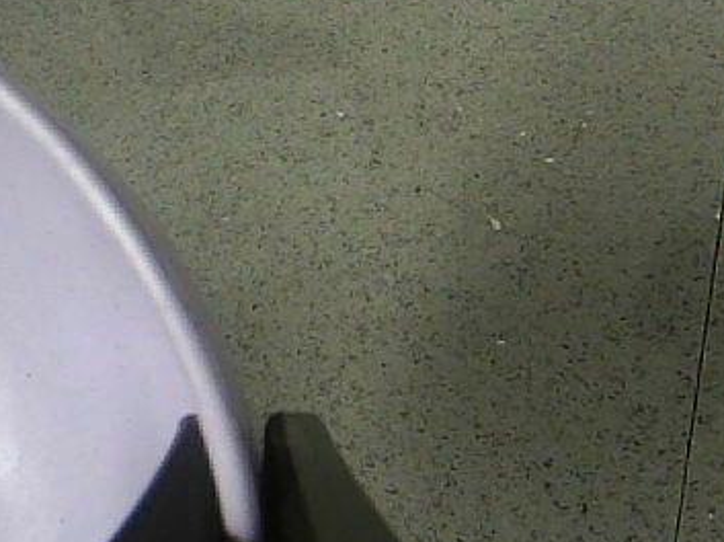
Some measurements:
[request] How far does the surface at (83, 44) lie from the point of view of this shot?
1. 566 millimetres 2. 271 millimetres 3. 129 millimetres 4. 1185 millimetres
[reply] 1
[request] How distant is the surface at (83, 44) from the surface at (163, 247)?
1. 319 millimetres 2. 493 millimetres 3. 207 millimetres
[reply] 2
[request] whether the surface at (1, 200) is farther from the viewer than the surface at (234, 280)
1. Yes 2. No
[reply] 2
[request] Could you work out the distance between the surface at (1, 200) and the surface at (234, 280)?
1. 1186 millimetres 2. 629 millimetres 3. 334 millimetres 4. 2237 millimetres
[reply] 3
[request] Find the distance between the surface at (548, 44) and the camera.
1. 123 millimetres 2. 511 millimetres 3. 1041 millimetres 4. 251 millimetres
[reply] 2
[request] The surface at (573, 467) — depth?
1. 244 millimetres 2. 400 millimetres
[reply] 2
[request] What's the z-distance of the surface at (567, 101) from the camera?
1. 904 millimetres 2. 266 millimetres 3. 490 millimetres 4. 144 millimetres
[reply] 3
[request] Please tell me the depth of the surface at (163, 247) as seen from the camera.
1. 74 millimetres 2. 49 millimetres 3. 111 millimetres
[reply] 3
